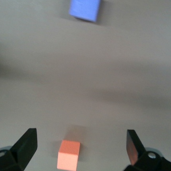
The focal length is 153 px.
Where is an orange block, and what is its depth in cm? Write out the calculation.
Position in the image: (68, 160)
Edge pixels: (58, 153), (78, 156)
Span in the image = √((78 - 58)² + (156 - 153)²) = 20 px
Real span ≈ 6.1 cm
Depth = focal length × real span / span in the image = 153 × 6.1 / 20 = 46.7 cm
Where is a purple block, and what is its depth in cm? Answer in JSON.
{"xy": [84, 3], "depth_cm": 33.9}
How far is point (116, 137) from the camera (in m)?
0.505
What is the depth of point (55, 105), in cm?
47.7
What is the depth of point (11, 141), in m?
0.520
